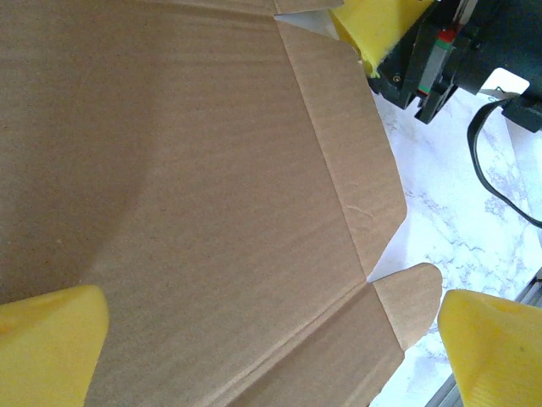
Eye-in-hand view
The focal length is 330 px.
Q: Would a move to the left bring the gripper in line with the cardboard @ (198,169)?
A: yes
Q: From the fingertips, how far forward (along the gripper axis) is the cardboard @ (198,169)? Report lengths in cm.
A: 5.7 centimetres
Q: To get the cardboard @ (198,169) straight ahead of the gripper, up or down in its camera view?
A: up
